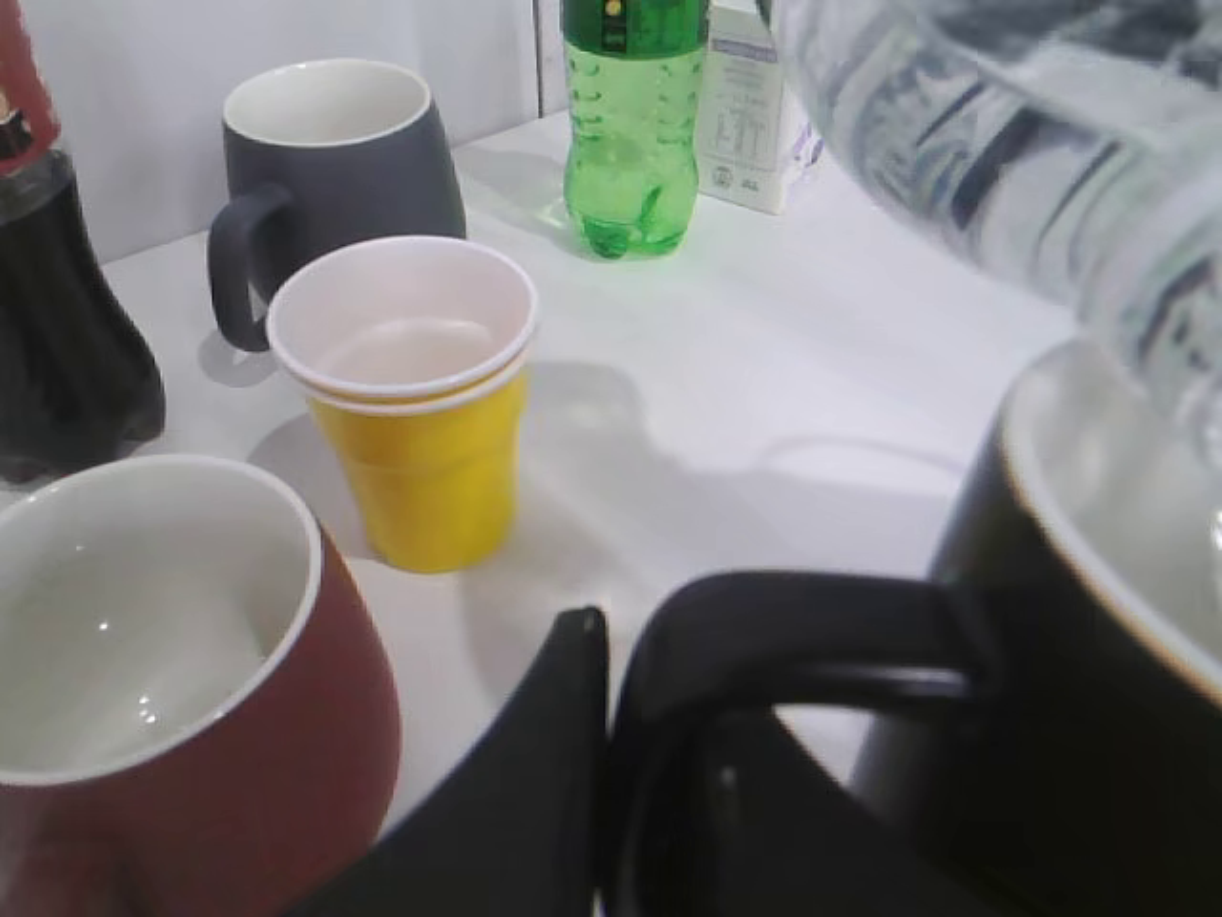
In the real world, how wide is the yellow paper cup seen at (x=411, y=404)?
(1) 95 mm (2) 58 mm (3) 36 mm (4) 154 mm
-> 2
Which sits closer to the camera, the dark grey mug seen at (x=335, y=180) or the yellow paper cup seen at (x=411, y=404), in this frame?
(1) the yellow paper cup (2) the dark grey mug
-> 1
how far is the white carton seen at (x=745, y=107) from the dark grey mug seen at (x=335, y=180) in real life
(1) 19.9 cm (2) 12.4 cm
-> 1
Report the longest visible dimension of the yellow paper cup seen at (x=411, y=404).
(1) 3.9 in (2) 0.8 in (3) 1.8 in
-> 1
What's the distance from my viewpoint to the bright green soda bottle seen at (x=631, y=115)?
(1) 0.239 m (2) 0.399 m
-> 2
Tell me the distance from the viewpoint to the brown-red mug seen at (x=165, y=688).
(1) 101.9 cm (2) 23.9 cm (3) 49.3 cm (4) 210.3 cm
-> 2
